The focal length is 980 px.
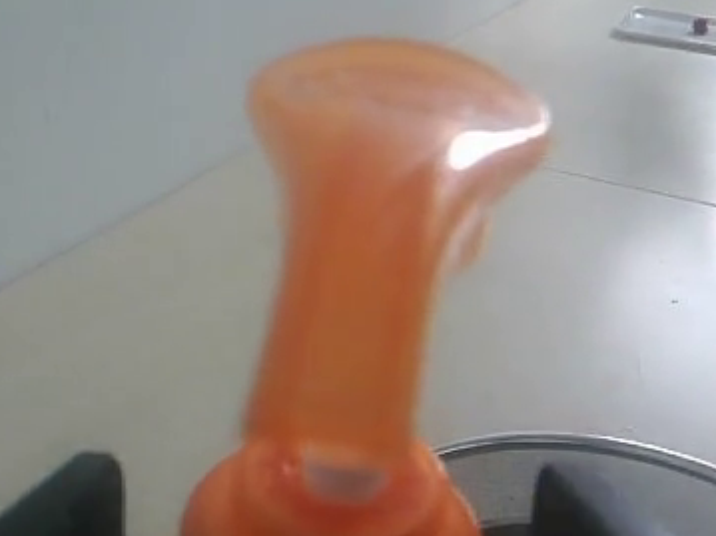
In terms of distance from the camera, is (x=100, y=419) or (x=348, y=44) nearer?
(x=100, y=419)

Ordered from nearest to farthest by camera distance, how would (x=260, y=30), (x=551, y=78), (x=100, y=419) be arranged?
(x=100, y=419)
(x=260, y=30)
(x=551, y=78)

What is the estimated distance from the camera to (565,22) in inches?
57.44

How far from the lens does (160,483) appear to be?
471 millimetres

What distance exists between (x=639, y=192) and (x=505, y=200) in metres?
0.123

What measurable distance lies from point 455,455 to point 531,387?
0.193 metres

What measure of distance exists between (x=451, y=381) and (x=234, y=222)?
0.256 m

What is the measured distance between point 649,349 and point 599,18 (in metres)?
0.991

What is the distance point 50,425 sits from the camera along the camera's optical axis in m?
0.512

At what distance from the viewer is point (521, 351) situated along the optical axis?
60.9cm

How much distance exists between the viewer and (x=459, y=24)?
1282mm

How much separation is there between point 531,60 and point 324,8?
1.324 ft

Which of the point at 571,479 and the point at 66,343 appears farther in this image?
the point at 66,343

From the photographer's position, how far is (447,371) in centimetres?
58.4

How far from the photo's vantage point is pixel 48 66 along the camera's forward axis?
617 millimetres

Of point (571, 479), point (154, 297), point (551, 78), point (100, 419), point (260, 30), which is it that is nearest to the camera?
point (571, 479)

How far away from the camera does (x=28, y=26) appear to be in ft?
1.942

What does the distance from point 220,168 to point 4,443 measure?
1.301 ft

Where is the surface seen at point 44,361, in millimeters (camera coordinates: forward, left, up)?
(568, 182, -55)

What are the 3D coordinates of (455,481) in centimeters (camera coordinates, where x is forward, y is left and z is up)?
(38.2, -3.8, -8.4)

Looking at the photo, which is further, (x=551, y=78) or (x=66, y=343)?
(x=551, y=78)

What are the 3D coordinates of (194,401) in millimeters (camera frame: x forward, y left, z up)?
(537, 90, -74)

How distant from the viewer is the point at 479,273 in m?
0.703
